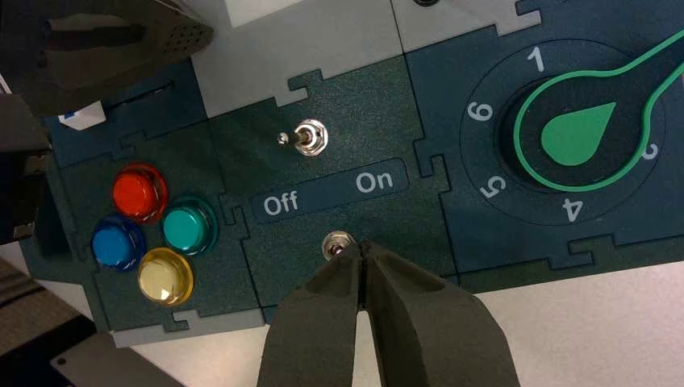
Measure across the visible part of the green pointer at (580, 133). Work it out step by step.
True span ≈ 1.7 cm
Opposite edges: (575, 111), (587, 160)
Span in the image = √((587 − 575)² + (160 − 111)²) = 50 px
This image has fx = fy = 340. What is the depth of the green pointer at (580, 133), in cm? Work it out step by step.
Distance = focal length × true span / span in the image = 340 × 1.7 / 50 = 11.6 cm
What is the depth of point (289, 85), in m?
0.16
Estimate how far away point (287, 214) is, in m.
0.17
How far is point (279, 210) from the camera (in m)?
0.17
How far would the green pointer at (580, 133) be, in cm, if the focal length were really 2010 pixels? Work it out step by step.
Distance = focal length × true span / span in the image = 2010 × 1.7 / 50 = 68.3 cm
